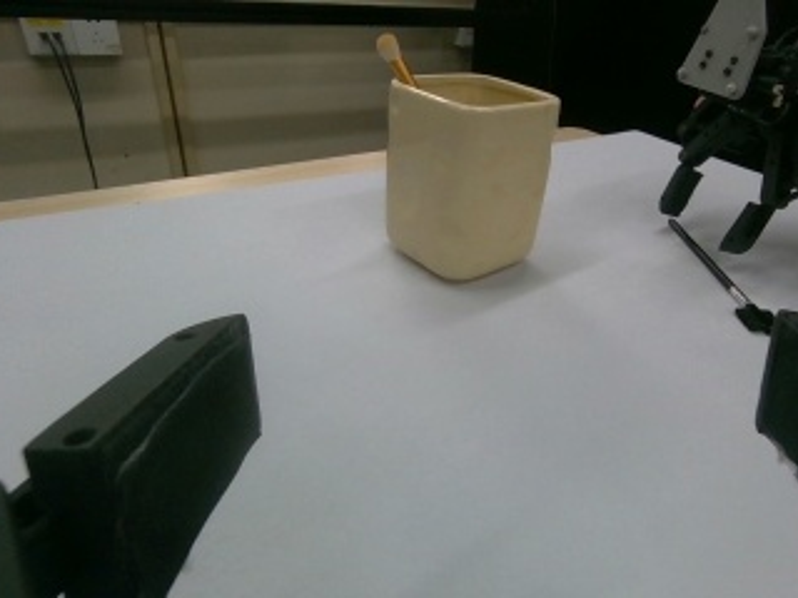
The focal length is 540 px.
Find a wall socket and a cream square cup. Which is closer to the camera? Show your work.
Wall socket: at (88, 36), depth ≈ 113.7 cm
Cream square cup: at (470, 120), depth ≈ 28.2 cm
Comparison: 28.2 < 113.7
Closer: cream square cup
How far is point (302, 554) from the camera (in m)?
0.18
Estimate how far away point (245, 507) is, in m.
0.20
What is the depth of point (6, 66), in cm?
107.7
